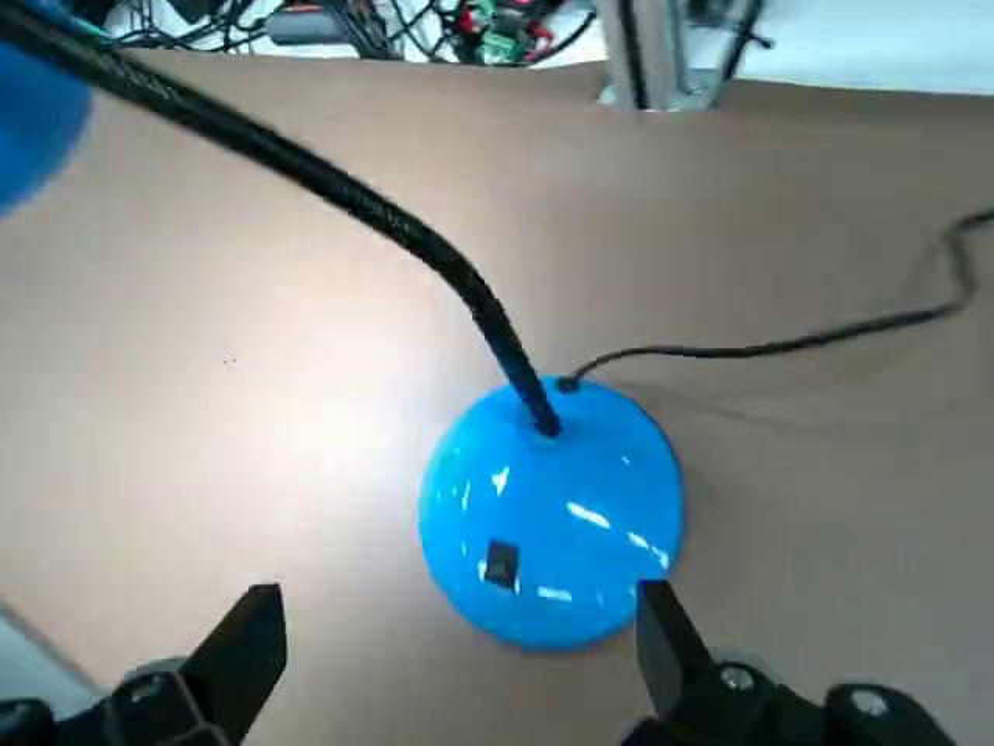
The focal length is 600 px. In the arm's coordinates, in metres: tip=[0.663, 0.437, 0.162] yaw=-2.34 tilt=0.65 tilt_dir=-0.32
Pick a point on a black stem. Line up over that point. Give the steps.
Black stem: pixel (28, 30)
Where the gripper would land: (579, 624)
Offset right in the image ≈ -0.045 m
Offset up in the image ≈ 0.088 m
Image right, in the arm's axes = (cos(yaw), sin(yaw)) = (cos(-2.34), sin(-2.34)) = (-0.696, -0.718)
Image up, in the arm's axes = (-sin(yaw), cos(yaw)) = (0.718, -0.696)
Move = offset right · image right + offset up · image up = -0.045 · (-0.696, -0.718) + 0.088 · (0.718, -0.696) = (0.095, -0.029) m
Goal = tip + move = (0.663, 0.437) + (0.095, -0.029) = (0.758, 0.408) m
Distance to move = √(0.095² + (-0.029)²) = 0.099 m
Lined up before the move (within 0.02 m)? 0.099 ≥ 0.02, so no
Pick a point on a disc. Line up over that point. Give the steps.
Disc: pixel (544, 529)
Where the gripper would land: (579, 624)
Offset right in the image ≈ -0.013 m
Offset up in the image ≈ 0.043 m
Image right, in the arm's axes = (cos(yaw), sin(yaw)) = (cos(-2.34), sin(-2.34)) = (-0.696, -0.718)
Image up, in the arm's axes = (-sin(yaw), cos(yaw)) = (0.718, -0.696)
Move = offset right · image right + offset up · image up = -0.013 · (-0.696, -0.718) + 0.043 · (0.718, -0.696) = (0.040, -0.021) m
Goal = tip + move = (0.663, 0.437) + (0.040, -0.021) = (0.703, 0.416) m
Distance to move = √(0.040² + (-0.021)²) = 0.045 m
Lined up before the move (within 0.02 m)? 0.045 ≥ 0.02, so no
